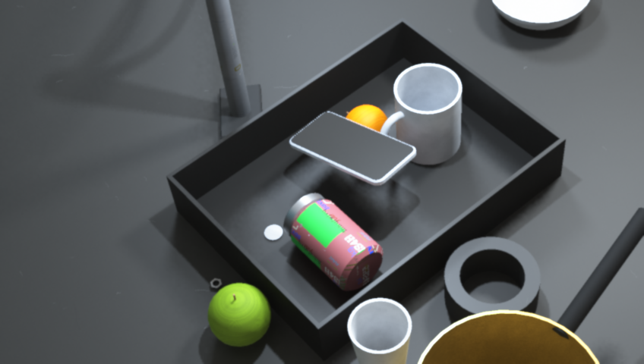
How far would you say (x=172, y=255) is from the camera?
4.772 feet

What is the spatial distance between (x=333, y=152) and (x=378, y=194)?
92 mm

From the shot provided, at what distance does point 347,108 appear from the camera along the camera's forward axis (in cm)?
157.7

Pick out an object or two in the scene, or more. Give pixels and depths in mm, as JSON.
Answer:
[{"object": "mug", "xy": [427, 127], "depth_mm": 1444}, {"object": "coin", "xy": [273, 233], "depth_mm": 1456}]

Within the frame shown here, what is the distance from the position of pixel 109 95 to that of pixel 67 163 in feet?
0.42

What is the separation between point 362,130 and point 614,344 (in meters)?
0.41

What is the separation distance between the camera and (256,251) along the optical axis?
56.83 inches

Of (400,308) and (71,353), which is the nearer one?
(400,308)

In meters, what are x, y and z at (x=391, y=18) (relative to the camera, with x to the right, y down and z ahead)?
(0.102, -0.240, 1.681)

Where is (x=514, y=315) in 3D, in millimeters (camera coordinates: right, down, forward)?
(207, 144, 1233)

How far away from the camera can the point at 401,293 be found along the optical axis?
1.37 metres

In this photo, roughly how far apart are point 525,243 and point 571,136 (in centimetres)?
18.5

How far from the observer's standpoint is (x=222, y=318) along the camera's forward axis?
4.328 feet

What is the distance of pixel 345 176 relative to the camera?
1505mm

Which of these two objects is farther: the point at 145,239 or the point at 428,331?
the point at 145,239

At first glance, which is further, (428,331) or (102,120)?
(102,120)

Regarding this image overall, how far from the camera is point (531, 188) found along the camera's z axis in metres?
1.44

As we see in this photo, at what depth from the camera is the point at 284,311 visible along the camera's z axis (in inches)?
53.39
